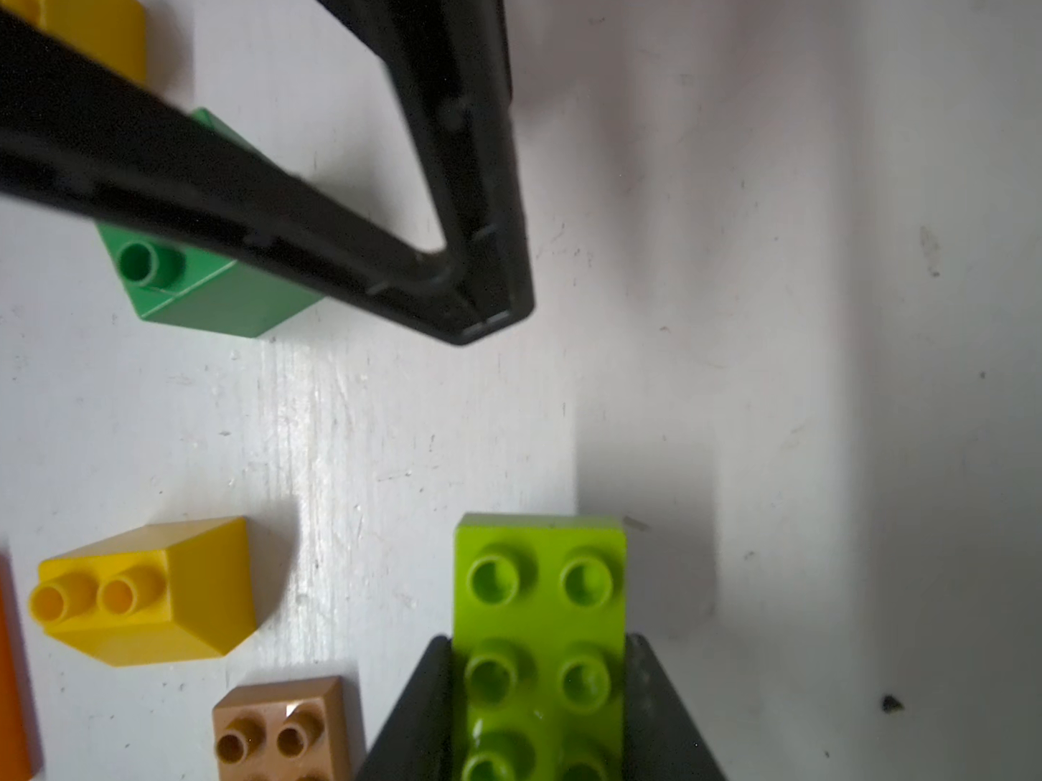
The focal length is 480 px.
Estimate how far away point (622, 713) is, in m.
0.072
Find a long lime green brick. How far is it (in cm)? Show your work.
Pixel: (537, 570)
Edge pixels: (456, 666), (621, 670)
Apparent size = sqrt((621 - 456)^2 + (670 - 666)^2) = 165 px
Actual size: about 2.8 cm
Distance = focal length * actual size / apparent size = 480 * 2.8 / 165 = 8.1 cm
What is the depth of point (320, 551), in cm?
13.5
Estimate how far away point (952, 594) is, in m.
0.127
